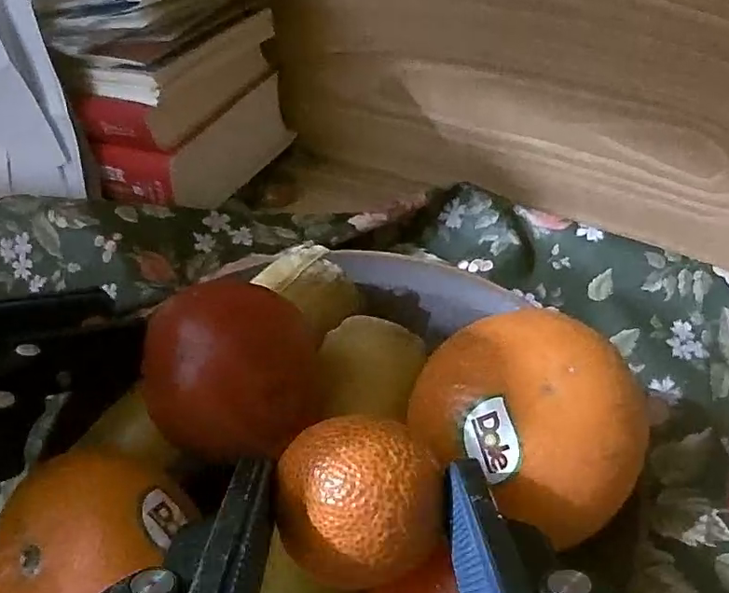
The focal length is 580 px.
distance between the small dimpled mandarin at (359, 500) and the large stickered orange at (543, 419) - 50 millimetres
estimated depth of the dark red apple at (231, 367) - 129 millimetres
depth at the small dimpled mandarin at (359, 500) - 102 millimetres
camera range to the spot at pixel (487, 2) - 245 millimetres
farther one between the large stickered orange at (543, 419) and the spot at pixel (443, 113) - the spot at pixel (443, 113)
distance the spot at pixel (699, 318) to the dark red apple at (231, 367) - 212 millimetres
range the spot at pixel (47, 125) to the spot at pixel (686, 497) - 338 millimetres
